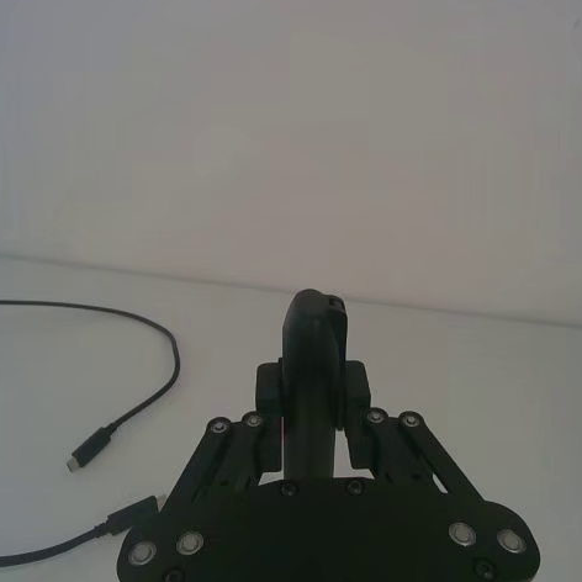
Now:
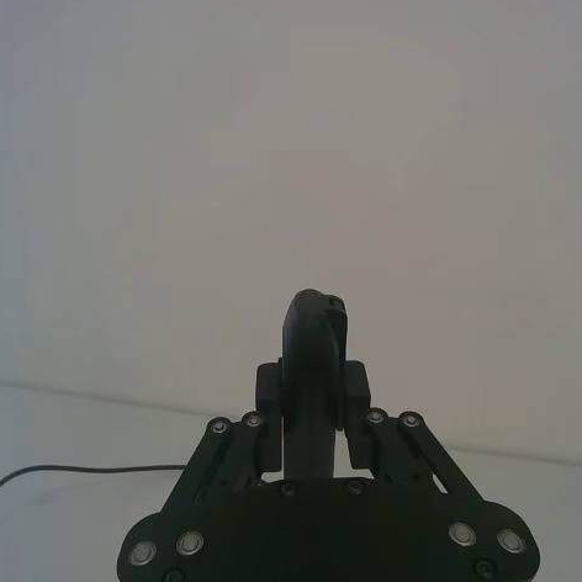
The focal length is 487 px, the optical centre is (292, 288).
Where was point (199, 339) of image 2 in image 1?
[88, 189]
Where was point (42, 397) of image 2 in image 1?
out of view
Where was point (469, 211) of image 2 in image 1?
[352, 60]
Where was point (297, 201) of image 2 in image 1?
[185, 39]
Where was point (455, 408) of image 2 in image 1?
[332, 259]
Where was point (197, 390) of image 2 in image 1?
[89, 242]
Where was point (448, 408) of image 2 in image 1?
[325, 259]
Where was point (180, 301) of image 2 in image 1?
[67, 147]
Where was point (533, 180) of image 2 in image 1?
[413, 30]
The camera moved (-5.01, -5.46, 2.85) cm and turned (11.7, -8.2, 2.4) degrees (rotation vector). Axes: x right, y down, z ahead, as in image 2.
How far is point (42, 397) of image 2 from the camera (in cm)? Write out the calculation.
Match in image 1: out of view, so can't triangulate
Estimated depth ≈ 73.3 cm
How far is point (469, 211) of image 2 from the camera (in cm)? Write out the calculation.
Match in image 1: (352, 60)
Lens distortion: small
With the camera's turn undone = (352, 60) rotated by (-11.7, 8.2, -2.4) degrees = (411, 164)
Disparity in x = 411 − 469 = -58 px
Pixels from centre = 411 − 292 = 119 px
Depth = (focal length × move right − pixels from centre × move ahead) ÷ disparity = (487 × (-5.01) − 119 × 2.85) ÷ (-58) = (-2439.87 − 339.15) ÷ (-58) = -2779.02 ÷ (-58) = 47.9 cm
